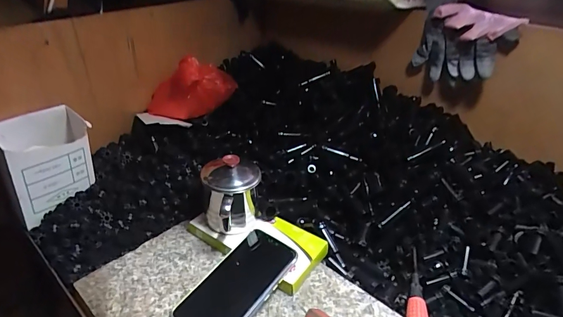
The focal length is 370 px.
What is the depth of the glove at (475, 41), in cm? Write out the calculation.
Opposite edges: (411, 64), (527, 19)
True size ≈ 18.8 cm
Apparent size = sqrt((527 - 411)^2 + (64 - 19)^2) = 124 px
Distance from the camera = focal length * true size / apparent size = 370 * 18.8 / 124 = 56.1 cm
